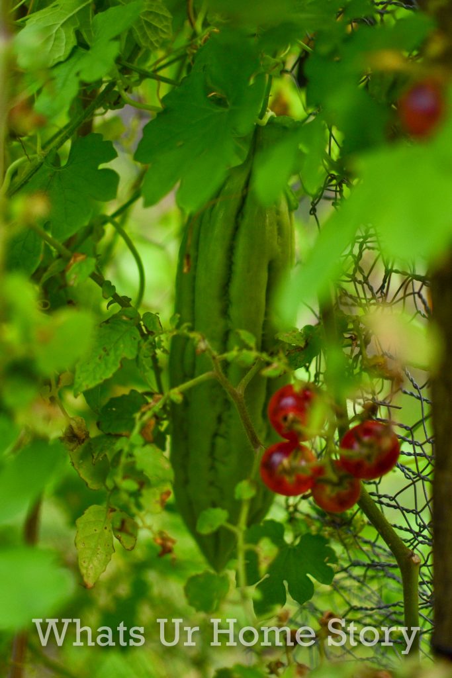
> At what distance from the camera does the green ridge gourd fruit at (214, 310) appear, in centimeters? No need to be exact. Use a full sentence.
Along the camera's viewing axis, the green ridge gourd fruit at (214, 310) is 61 cm out.
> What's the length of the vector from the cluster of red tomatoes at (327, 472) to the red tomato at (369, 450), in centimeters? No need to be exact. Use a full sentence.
The cluster of red tomatoes at (327, 472) and the red tomato at (369, 450) are 2 cm apart.
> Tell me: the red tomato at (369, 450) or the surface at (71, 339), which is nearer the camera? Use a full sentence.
Of the red tomato at (369, 450) and the surface at (71, 339), the one in front from the camera's view is the surface at (71, 339).
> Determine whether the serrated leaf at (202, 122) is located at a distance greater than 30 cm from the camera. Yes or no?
yes
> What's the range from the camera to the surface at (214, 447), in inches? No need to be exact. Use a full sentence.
Looking through the camera, the surface at (214, 447) is about 25 in away.
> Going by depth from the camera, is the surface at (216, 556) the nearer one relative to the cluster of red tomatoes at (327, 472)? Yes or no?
no
